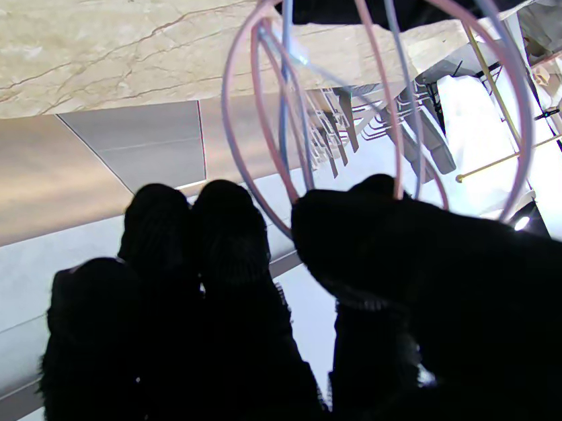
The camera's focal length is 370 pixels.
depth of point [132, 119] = 20.5 inches.
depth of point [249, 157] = 25.6 inches.
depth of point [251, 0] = 14.8 inches.
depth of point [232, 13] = 15.1 inches.
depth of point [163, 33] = 14.5 inches.
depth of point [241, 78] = 21.2 inches.
